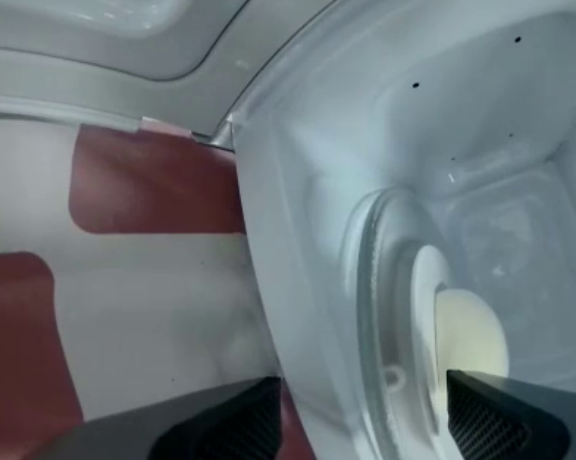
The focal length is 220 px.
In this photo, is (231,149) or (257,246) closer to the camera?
(257,246)

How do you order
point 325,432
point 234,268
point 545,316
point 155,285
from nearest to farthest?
point 325,432 < point 155,285 < point 234,268 < point 545,316

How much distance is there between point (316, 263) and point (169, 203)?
0.246 feet

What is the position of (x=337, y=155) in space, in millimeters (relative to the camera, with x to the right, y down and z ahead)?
(25, -42, 120)

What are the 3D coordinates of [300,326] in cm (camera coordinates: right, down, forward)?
(0.3, 3.4, 7.4)

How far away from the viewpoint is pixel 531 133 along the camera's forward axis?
4.95 inches

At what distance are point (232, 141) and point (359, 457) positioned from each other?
0.486 ft

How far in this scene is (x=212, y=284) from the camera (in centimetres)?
10.4

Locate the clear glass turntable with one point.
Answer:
(379, 324)

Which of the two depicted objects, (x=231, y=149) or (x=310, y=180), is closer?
(x=310, y=180)

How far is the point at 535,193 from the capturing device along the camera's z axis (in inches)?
6.26

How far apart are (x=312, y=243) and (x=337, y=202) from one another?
0.033 m

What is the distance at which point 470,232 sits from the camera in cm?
22.4

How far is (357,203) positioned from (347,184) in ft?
0.039

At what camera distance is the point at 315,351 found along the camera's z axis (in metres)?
0.069

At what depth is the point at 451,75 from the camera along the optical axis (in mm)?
96

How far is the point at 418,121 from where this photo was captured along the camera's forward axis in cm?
12.9

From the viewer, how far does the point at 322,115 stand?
0.335 feet
